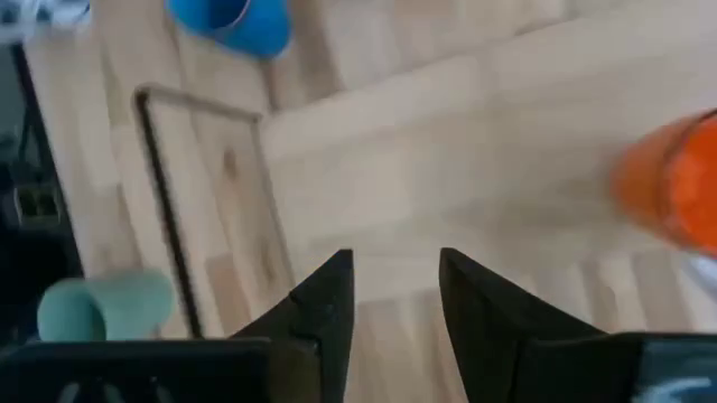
What's the camera depth reading for the point at (x=327, y=243)?

About 35.0 cm.

What's the camera depth reading for the point at (x=297, y=266)?

About 35.9 cm.

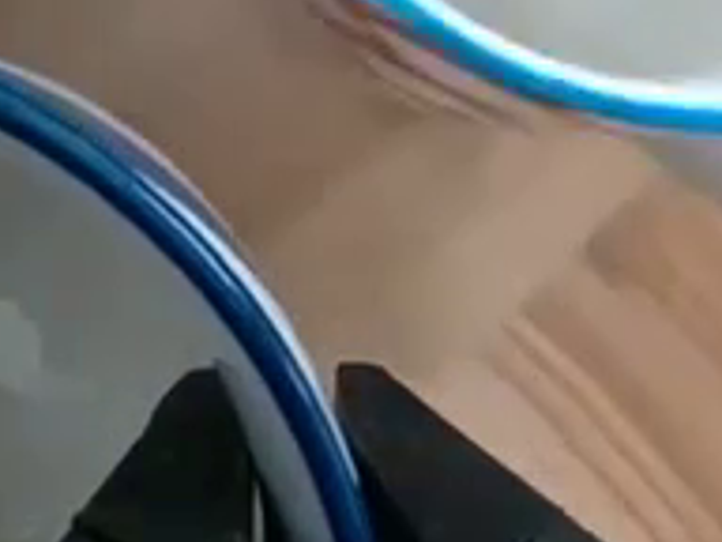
What's the camera depth reading for the point at (x=212, y=438)?

About 8.9 cm.

What's the camera depth reading for the point at (x=464, y=246)?

About 21.1 cm.

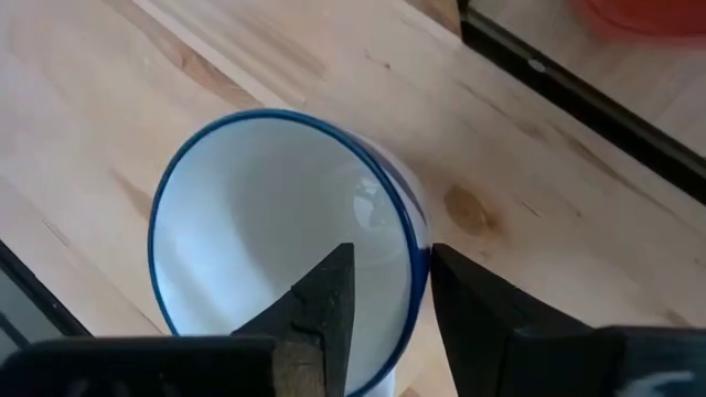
What's the camera depth reading for the point at (x=217, y=105)?

About 21.8 cm.

What's the camera depth reading for the point at (x=587, y=218)?

About 16.7 cm.

